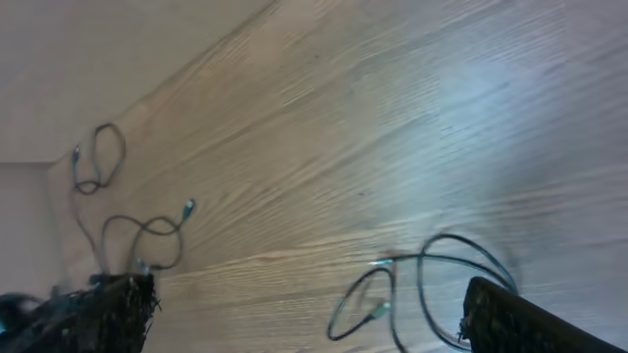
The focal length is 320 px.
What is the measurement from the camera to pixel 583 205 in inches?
12.93

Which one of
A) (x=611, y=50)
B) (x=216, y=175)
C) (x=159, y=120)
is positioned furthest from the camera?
(x=159, y=120)

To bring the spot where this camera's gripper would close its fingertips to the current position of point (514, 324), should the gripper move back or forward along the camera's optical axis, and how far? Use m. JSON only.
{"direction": "back", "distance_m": 0.023}

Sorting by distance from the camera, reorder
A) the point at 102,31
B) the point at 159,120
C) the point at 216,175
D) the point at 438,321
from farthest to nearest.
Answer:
the point at 159,120 > the point at 216,175 > the point at 102,31 > the point at 438,321

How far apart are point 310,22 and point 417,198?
29.8 centimetres

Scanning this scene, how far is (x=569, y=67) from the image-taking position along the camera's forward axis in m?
0.328

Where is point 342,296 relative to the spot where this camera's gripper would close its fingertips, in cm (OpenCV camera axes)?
(4.7, 14.6, 37.4)

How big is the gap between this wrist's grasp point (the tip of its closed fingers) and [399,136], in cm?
35.3

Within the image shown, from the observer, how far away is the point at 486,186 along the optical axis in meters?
0.371

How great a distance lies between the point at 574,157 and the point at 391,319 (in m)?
0.293

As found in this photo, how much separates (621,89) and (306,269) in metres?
0.430

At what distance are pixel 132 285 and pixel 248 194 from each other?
1.522ft

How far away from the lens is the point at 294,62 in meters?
0.487

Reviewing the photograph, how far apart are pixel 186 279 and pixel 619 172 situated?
676 mm

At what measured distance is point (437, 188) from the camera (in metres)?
0.398

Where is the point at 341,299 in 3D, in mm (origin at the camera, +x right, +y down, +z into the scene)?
(46, 185, 470)

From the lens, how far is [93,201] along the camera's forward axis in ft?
2.588

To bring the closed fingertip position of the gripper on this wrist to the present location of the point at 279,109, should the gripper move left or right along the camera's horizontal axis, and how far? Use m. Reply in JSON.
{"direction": "left", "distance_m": 0.050}

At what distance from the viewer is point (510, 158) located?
35.7 centimetres

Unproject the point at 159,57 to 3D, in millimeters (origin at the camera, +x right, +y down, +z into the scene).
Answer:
(-268, -207, 559)

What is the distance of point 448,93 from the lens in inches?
15.15

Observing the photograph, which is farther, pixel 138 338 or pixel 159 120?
pixel 159 120

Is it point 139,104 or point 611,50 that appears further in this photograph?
point 139,104

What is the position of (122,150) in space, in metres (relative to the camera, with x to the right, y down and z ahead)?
(-0.428, -0.054, 0.717)

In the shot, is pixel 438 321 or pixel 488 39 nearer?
pixel 488 39

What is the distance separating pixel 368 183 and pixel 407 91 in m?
0.132

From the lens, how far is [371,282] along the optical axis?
17.58 inches
